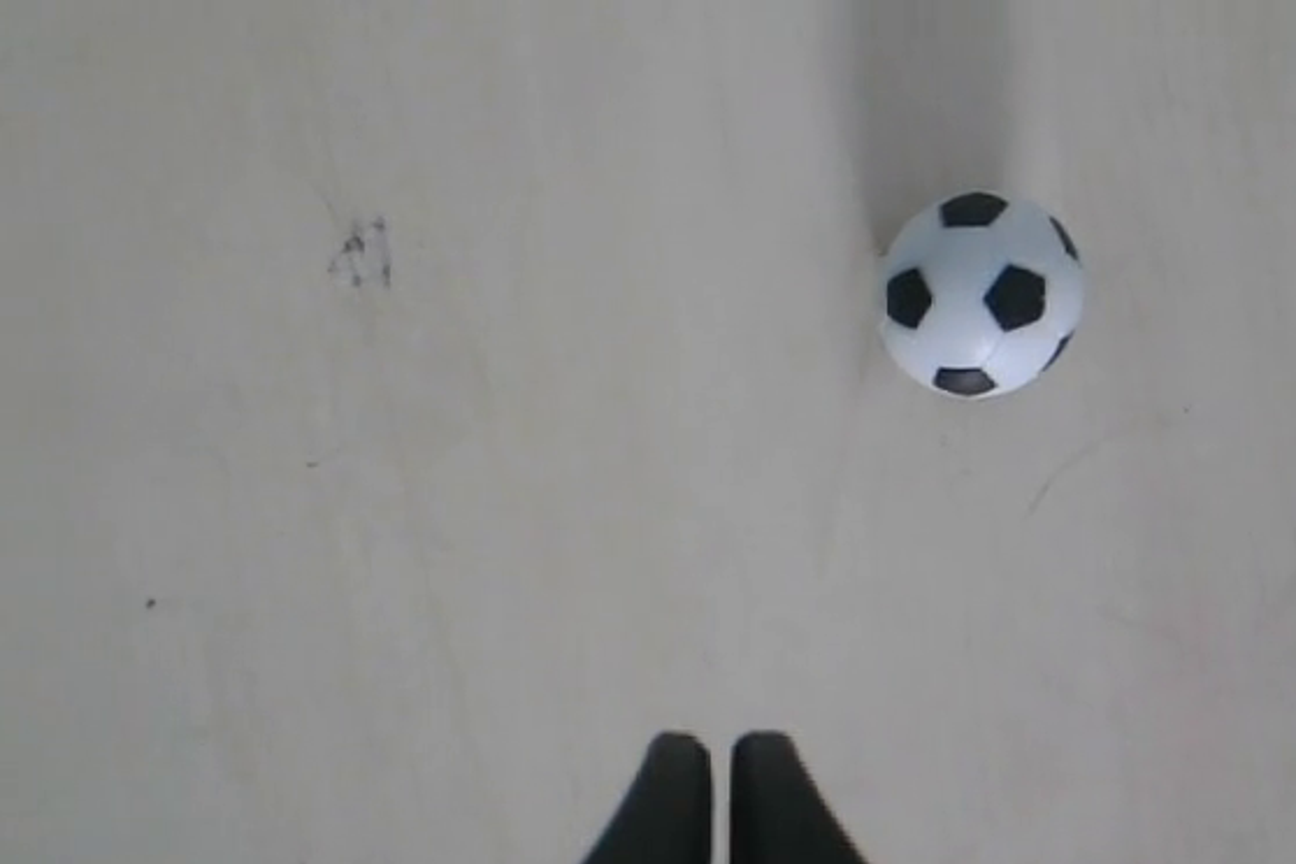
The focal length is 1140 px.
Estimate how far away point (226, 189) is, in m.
0.198
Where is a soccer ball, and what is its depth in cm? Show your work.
Location: (983, 272)
Endpoints: (982, 193), (982, 398)
Size in the image = 398 - 193 = 205 px
Physical size ≈ 3.4 cm
Distance = focal length × physical size / size in the image = 1140 × 3.4 / 205 = 18.9 cm
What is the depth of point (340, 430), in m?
0.205
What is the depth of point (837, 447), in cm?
21.9
